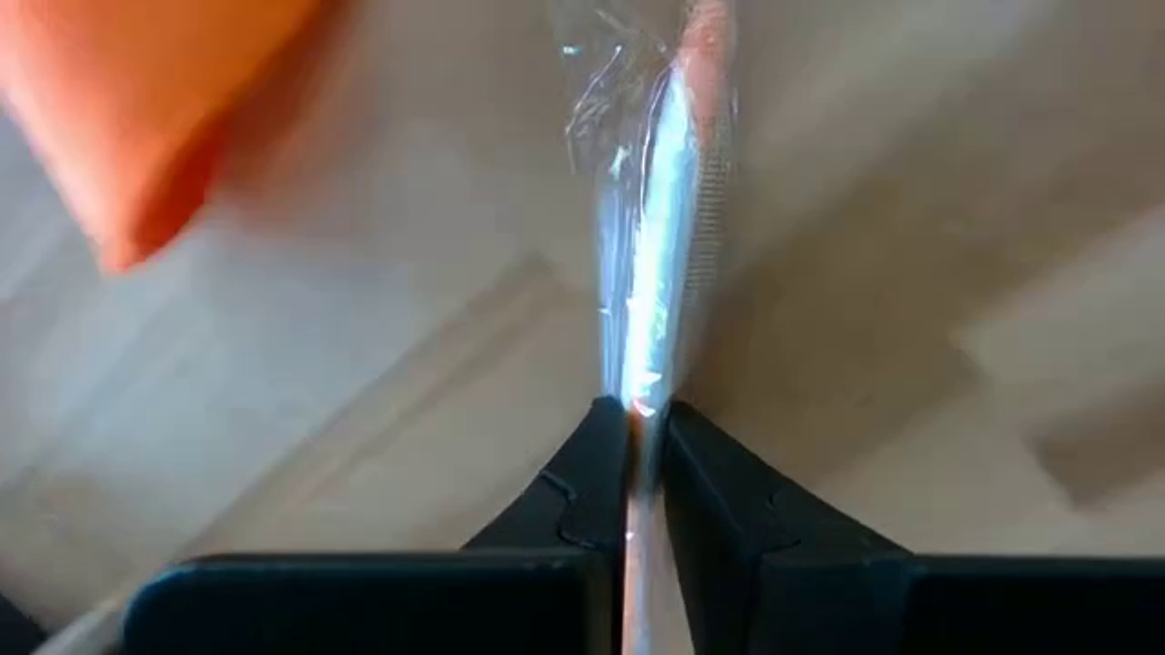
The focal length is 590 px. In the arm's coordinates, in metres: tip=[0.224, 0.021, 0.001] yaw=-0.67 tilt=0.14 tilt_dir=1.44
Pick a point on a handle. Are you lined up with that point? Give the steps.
Handle: pixel (641, 404)
Where the gripper would land: (640, 434)
Offset right in the image ≈ 0.000 m
Offset up in the image ≈ 0.009 m
Image right, in the arm's axes = (cos(yaw), sin(yaw)) = (cos(-0.67), sin(-0.67)) = (0.784, -0.621)
Image up, in the arm's axes = (-sin(yaw), cos(yaw)) = (0.621, 0.784)
Move = offset right × image right + offset up × image up = 0.000 × (0.784, -0.621) + 0.009 × (0.621, 0.784) = (0.006, 0.007) m
New position = tip + move = (0.224, 0.021) + (0.006, 0.007) = (0.230, 0.028) m
Distance to move = √(0.006² + 0.007²) = 0.009 m
Lined up (within 0.02 m)? 0.009 < 0.02, so yes
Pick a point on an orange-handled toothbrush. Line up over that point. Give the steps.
Orange-handled toothbrush: pixel (683, 164)
Where the gripper would land: (640, 434)
Offset right in the image ≈ 0.006 m
Offset up in the image ≈ 0.048 m
Image right, in the arm's axes = (cos(yaw), sin(yaw)) = (cos(-0.67), sin(-0.67)) = (0.784, -0.621)
Image up, in the arm's axes = (-sin(yaw), cos(yaw)) = (0.621, 0.784)
Move = offset right × image right + offset up × image up = 0.006 × (0.784, -0.621) + 0.048 × (0.621, 0.784) = (0.035, 0.034) m
New position = tip + move = (0.224, 0.021) + (0.035, 0.034) = (0.259, 0.055) m
Distance to move = √(0.035² + 0.034²) = 0.049 m
Lined up already (within 0.02 m)? 0.049 ≥ 0.02, so no
